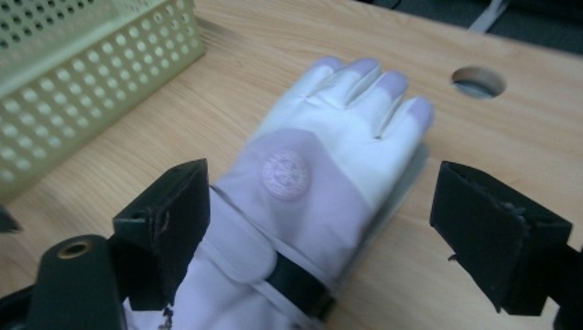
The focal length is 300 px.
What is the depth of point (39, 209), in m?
0.261
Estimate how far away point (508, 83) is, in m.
0.298
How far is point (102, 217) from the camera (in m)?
0.251
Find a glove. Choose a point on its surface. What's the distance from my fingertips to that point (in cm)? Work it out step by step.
Where the fingertips would meet: at (314, 182), depth ≈ 11.2 cm
Glove: at (300, 195), depth ≈ 16.9 cm
Forward = object depth - fingertip depth = 16.9 - 11.2 = 5.7 cm
Right of the fingertips ≈ -0.4 cm
Down from the fingertips ≈ 1.1 cm
Distance = √(forward² + right² + down²) = √(5.7² + (-0.4)² + 1.1²) = 5.8 cm
